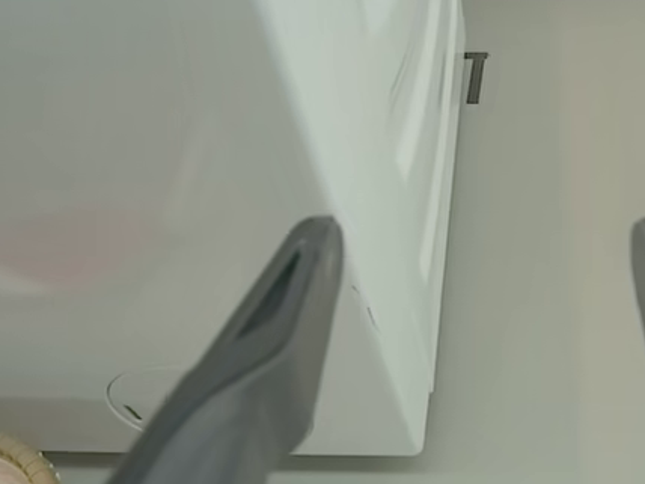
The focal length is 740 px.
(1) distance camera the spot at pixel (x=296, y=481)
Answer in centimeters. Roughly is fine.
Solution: 46 cm
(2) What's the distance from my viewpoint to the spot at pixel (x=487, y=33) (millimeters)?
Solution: 698 mm
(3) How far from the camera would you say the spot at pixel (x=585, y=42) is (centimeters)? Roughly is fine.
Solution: 66 cm
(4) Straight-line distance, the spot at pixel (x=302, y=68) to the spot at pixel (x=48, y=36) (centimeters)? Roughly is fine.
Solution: 7 cm
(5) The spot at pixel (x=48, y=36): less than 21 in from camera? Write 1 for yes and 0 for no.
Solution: 1
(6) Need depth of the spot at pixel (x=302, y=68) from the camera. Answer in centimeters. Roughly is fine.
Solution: 23 cm
